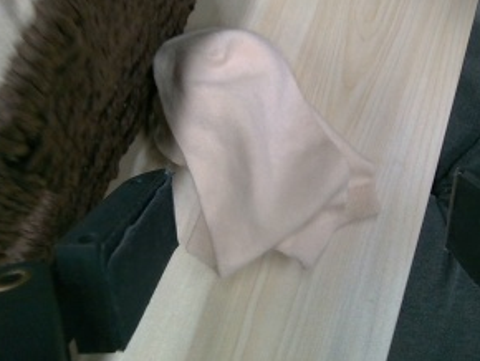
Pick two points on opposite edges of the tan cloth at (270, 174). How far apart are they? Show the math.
Real size ≈ 12.9 cm
Edge pixels: (230, 30), (293, 255)
Size in pixels = sqrt((293 - 230)^2 + (255 - 30)^2) = 234 px
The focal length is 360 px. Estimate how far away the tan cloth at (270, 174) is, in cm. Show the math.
Depth = focal length * real size / size in pixels = 360 * 12.9 / 234 = 19.8 cm
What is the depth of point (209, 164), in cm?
20.0
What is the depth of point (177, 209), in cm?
19.4
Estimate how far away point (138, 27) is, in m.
0.14
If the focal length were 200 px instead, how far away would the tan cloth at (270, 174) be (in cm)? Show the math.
Depth = focal length * real size / size in pixels = 200 * 12.9 / 234 = 11.0 cm
